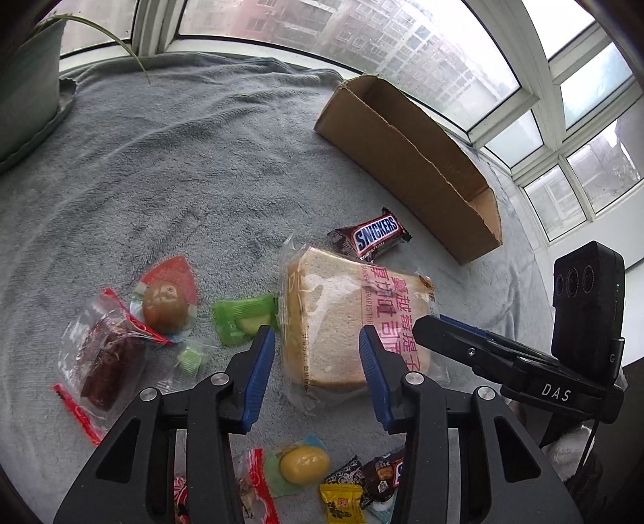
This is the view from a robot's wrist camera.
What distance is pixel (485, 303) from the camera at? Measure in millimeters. Maybe 279 mm.
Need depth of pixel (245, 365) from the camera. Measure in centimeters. Somewhere near 8.6 cm.
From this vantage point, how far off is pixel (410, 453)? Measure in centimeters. Pixel (410, 453) sits about 4.7 cm away.
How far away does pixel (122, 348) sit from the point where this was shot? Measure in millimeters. I'd say 79 mm.
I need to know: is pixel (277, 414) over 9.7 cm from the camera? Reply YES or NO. YES
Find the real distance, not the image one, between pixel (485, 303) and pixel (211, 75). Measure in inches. Roughly 17.9 in.
